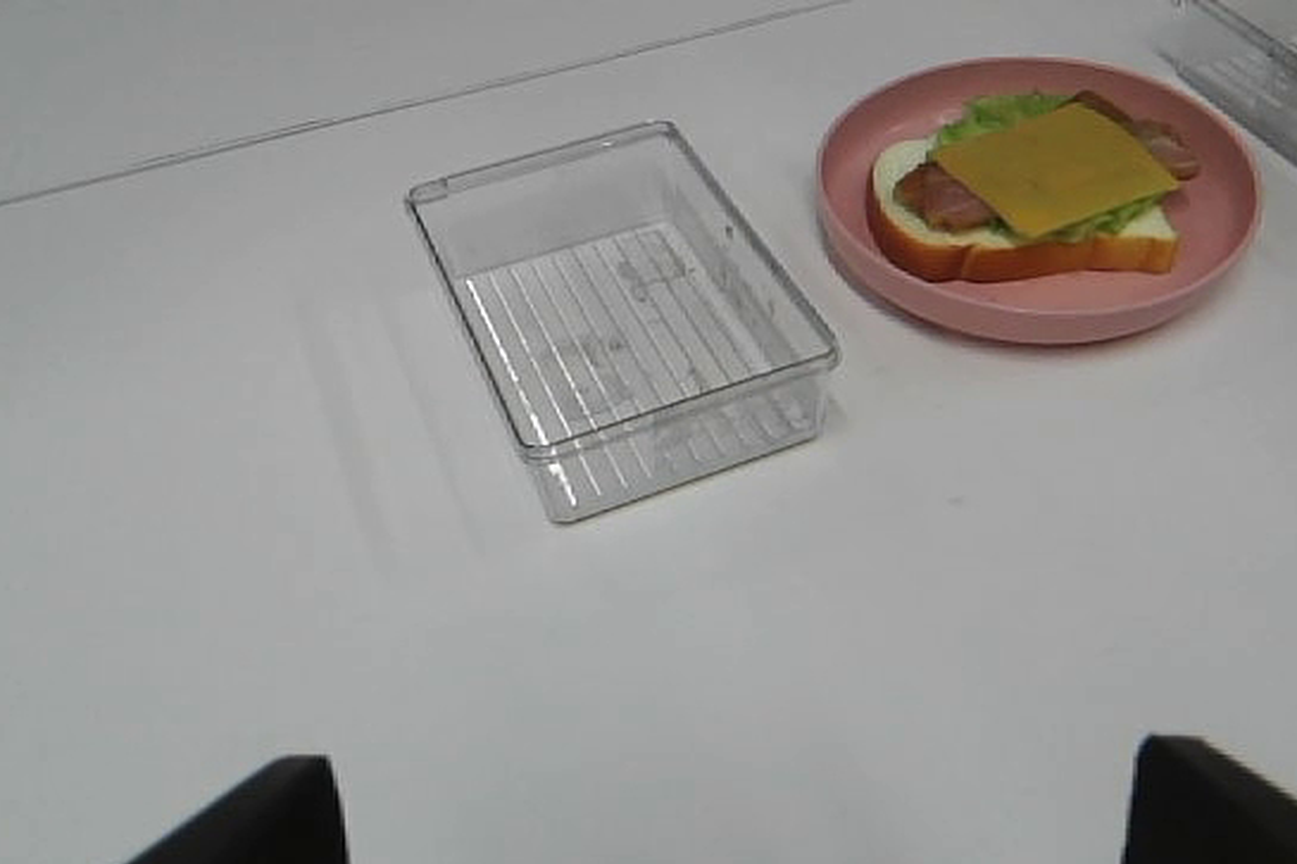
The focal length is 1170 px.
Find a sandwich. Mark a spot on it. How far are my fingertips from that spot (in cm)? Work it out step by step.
Where the fingertips would meet: at (727, 827), depth ≈ 12.1 cm
Sandwich: at (1043, 184), depth ≈ 55.1 cm
Forward = object depth − fingertip depth = 55.1 − 12.1 = 43.0 cm
Right of the fingertips ≈ 14.7 cm
Down from the fingertips ≈ -18.8 cm
Distance = √(forward² + right² + down²) = √(43.0² + 14.7² + (-18.8)²) = 49.2 cm
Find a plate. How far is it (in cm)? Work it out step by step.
Position in the image: (1217, 208)
Opposite edges: (819, 201), (1260, 201)
Size in pixels = 1260 − 819 = 441 px
True size ≈ 20.2 cm
Distance = focal length × true size / size in pixels = 1170 × 20.2 / 441 = 53.6 cm
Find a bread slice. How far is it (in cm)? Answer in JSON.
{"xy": [936, 255], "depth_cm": 54.6}
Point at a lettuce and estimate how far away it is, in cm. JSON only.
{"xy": [988, 113], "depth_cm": 59.9}
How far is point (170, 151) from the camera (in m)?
0.653
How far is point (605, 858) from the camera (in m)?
0.375
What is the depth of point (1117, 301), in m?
0.541
